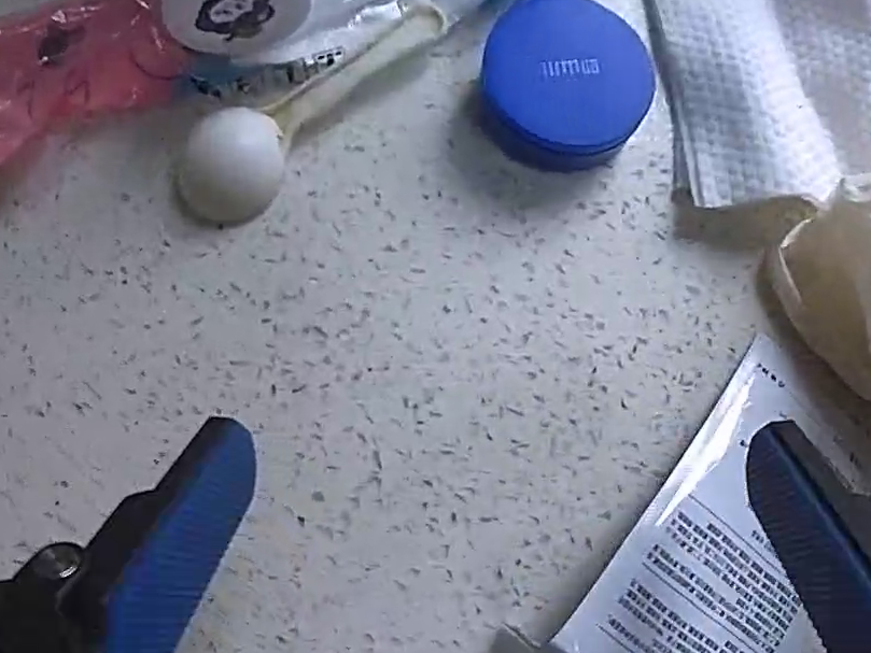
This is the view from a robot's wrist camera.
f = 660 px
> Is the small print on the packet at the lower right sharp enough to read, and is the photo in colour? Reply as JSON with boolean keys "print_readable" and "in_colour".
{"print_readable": false, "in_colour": true}
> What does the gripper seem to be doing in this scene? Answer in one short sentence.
It is held open over a cluttered tabletop, seemingly about to pick something up.
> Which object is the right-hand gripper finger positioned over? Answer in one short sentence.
The right-hand finger is over a silvery-white packet with printed text.
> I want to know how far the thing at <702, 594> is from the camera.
0.124 m.
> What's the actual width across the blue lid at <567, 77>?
0.042 m.
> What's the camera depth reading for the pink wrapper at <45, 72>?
0.141 m.
